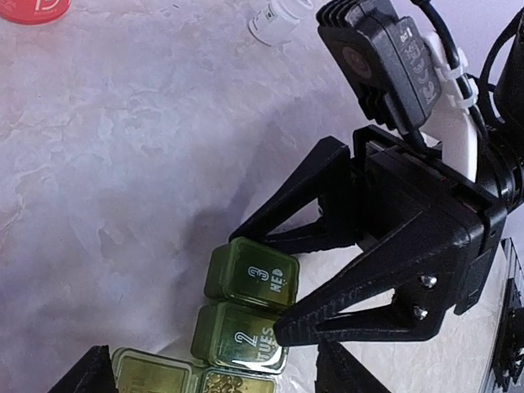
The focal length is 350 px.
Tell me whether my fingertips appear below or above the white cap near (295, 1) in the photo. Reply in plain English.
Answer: In the photo, the fingertips are below the white cap near (295, 1).
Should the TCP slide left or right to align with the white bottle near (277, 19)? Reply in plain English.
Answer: The side of the gripper that the white bottle near (277, 19) is on is the right.
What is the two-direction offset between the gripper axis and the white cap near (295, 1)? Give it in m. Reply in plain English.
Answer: The sideways and vertical offset from the gripper's axis to the white cap near (295, 1) is 0.064 m right and 0.109 m up.
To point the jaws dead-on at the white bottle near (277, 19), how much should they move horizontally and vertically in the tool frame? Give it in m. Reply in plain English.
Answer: Aligning the claw with the white bottle near (277, 19) in the gripper frame takes 0.052 m right and 0.094 m up.
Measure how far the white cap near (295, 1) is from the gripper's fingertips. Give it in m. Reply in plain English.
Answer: Measured from the fingertips, the white cap near (295, 1) is 0.249 m away.
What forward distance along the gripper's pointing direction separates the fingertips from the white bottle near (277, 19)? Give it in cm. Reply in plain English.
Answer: Only counting the approach direction, the white bottle near (277, 19) is forward of the fingertip plane by 22.2 cm.
